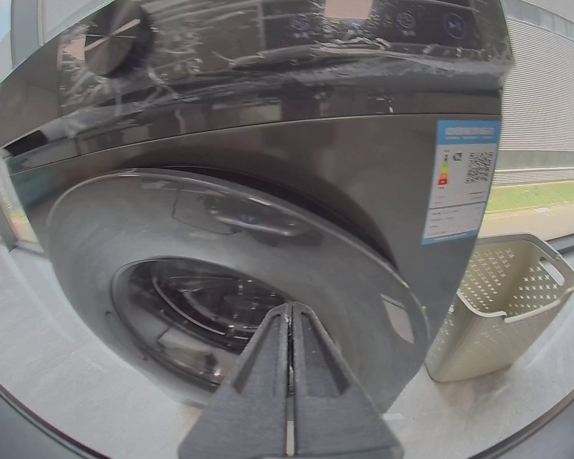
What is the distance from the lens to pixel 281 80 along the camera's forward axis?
123 mm

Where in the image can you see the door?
(221,290)

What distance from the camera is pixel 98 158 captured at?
0.167 metres

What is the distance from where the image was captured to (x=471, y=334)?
0.404 meters

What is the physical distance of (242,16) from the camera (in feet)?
0.338

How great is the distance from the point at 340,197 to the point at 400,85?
9.2cm

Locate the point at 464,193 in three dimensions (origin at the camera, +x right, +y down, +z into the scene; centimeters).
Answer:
(15.1, -2.5, 16.5)

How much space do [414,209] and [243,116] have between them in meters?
0.153

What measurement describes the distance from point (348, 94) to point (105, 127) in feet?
0.630

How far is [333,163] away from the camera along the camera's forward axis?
15.9 cm

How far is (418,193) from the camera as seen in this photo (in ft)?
0.552

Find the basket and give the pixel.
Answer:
(503,307)

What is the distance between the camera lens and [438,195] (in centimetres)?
16.8

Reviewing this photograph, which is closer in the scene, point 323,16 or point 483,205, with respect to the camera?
point 323,16

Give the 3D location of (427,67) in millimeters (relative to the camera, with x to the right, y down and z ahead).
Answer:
(92, -100, 108)

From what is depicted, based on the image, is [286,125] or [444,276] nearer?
[286,125]

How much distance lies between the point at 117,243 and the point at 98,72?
0.502 ft

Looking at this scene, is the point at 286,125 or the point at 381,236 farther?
the point at 381,236

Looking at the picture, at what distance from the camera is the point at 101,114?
0.452 feet
